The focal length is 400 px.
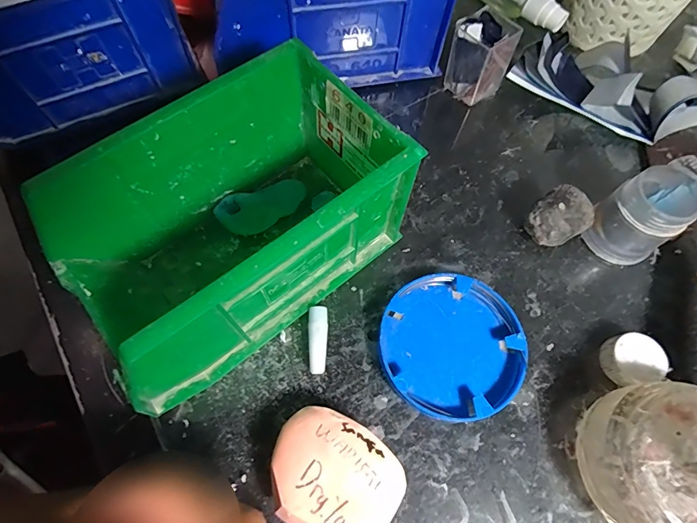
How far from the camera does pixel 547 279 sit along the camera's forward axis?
254 mm

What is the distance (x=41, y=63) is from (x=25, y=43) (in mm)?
14

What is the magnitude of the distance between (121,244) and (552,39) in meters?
0.329

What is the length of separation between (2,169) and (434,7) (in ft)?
1.091

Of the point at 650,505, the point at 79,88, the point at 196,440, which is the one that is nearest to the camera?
the point at 650,505

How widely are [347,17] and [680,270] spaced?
0.868 ft

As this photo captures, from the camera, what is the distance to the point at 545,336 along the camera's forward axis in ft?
0.794

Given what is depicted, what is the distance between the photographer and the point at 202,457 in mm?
209

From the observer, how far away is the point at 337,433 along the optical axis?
7.63 inches

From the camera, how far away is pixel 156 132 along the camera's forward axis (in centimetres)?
18.7

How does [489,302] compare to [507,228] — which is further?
[507,228]

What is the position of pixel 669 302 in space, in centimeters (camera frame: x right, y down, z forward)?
(19.1, 2.4, 24.1)

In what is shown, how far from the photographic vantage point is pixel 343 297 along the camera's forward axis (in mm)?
249

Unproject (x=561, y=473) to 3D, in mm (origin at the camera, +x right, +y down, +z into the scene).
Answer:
(111, 111, 212)

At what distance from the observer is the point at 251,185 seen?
10.46 inches

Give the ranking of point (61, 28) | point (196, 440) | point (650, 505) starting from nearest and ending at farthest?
point (650, 505) → point (196, 440) → point (61, 28)

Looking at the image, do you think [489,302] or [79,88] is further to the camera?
[79,88]

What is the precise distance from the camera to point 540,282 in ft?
0.834

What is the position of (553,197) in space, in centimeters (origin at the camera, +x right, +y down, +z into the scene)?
(12.5, -3.9, 24.5)

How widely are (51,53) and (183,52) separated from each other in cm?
8.0

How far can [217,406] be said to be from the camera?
0.730ft

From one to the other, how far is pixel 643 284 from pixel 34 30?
405 mm
